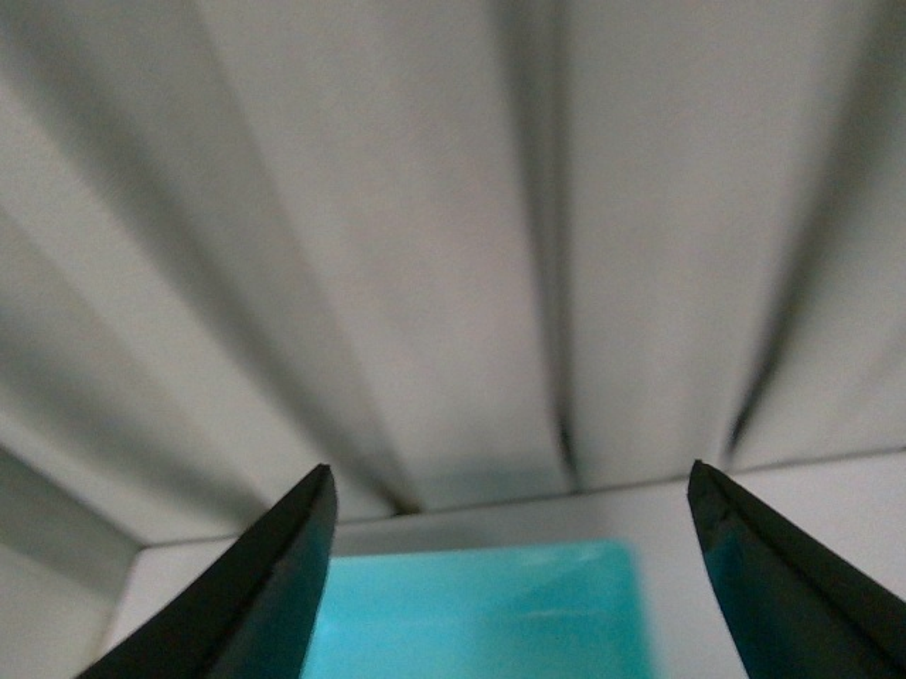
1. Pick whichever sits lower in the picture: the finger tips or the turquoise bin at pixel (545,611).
the turquoise bin at pixel (545,611)
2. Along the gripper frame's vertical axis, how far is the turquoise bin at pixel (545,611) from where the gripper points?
down 10.6 in
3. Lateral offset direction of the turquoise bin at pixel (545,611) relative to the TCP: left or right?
right
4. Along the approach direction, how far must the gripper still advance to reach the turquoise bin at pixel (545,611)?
~6.3 in
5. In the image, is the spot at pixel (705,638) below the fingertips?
yes
